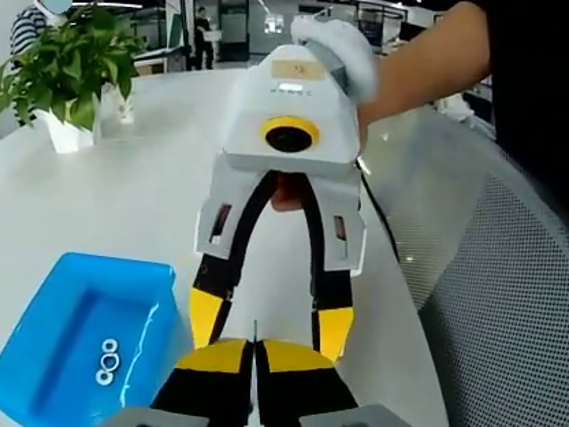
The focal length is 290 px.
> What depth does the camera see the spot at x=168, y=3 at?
about 150.0 centimetres
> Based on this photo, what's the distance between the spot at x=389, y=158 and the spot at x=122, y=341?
about 43.0 centimetres
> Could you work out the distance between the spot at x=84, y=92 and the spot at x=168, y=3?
about 165.8 centimetres
